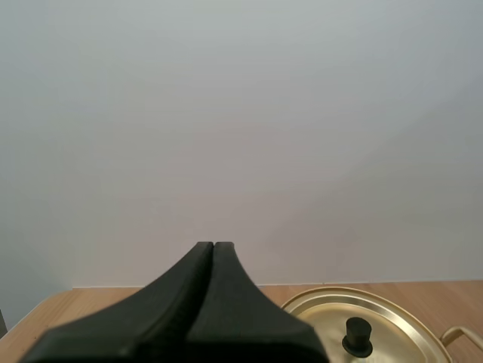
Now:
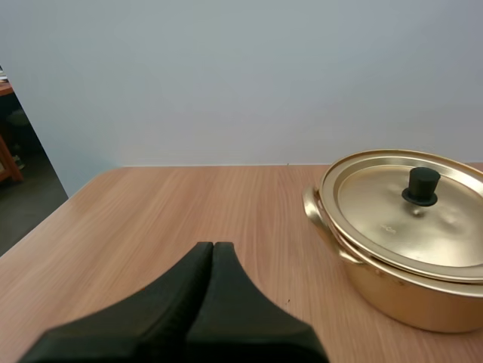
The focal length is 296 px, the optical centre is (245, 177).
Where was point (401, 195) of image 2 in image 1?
[342, 343]
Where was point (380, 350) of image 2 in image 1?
out of view
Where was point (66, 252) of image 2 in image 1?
out of view
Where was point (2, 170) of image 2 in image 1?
out of view
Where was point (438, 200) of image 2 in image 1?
[373, 350]
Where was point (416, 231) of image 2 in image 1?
out of view
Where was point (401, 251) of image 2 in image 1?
out of view
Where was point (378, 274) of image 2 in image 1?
out of view
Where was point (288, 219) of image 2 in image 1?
out of view
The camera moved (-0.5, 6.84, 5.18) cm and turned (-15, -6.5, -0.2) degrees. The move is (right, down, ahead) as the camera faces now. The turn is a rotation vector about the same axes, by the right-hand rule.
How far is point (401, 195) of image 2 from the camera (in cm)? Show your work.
Match in image 1: (342, 343)
Lens distortion: small
With the camera's turn undone = (342, 343) rotated by (15, 6.5, 0.2) degrees = (368, 257)
Shift in y = 257 − 195 = 62 px
Pixels from centre = 257 − 177 = 80 px
Depth = (focal length × move down − pixels from centre × move ahead) / shift = (296 × 6.84 − 80 × 5.18) / 62 = (2024.64 − 414.4) / 62 = 1610.24 / 62 = 26.0 cm
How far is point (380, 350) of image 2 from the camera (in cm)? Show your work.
Match in image 1: out of view, so can't triangulate
Depth ≈ 21.6 cm
